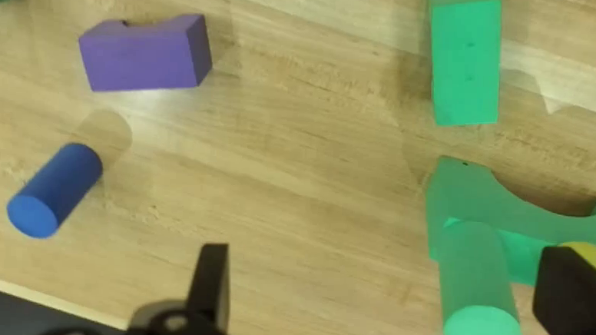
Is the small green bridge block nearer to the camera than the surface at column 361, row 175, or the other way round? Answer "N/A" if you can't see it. the small green bridge block
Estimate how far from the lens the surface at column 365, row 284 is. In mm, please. 484 mm
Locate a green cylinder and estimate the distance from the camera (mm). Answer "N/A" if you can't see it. column 477, row 291, 289 mm
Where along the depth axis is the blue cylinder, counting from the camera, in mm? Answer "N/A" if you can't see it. 400 mm
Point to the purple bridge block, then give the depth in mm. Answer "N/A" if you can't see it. column 147, row 58, 359 mm
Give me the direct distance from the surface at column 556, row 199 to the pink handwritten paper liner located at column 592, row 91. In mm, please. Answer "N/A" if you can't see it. N/A
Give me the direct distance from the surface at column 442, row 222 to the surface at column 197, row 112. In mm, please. 193 mm
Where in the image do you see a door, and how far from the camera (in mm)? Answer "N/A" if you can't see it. N/A
